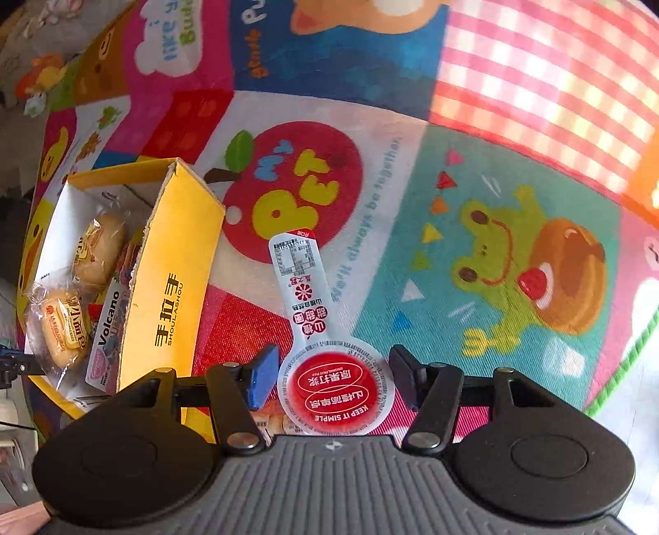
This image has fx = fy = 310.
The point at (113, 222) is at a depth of 0.210 m.
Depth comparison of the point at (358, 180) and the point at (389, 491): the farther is the point at (358, 180).
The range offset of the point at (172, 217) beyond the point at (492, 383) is 0.091 m.
